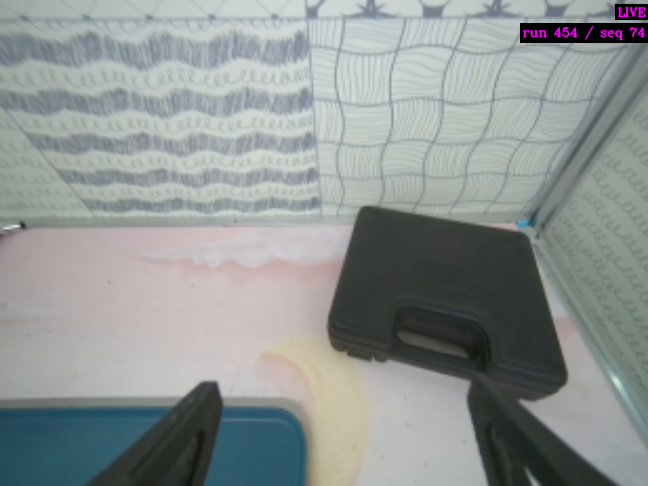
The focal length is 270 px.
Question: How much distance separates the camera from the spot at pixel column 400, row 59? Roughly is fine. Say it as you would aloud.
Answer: thirty-three centimetres

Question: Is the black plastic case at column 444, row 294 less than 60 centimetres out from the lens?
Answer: yes

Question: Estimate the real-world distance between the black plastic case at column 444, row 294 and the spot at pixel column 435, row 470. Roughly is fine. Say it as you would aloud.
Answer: fifteen centimetres

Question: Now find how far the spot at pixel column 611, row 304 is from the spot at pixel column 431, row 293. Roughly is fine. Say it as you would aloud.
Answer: thirty centimetres

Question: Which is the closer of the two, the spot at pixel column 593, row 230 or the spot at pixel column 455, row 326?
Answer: the spot at pixel column 455, row 326

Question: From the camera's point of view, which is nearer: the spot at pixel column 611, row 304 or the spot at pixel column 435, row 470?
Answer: the spot at pixel column 435, row 470

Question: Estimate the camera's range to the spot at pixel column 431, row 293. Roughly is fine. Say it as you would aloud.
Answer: thirty centimetres

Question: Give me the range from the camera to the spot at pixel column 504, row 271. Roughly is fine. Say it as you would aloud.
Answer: thirty-two centimetres

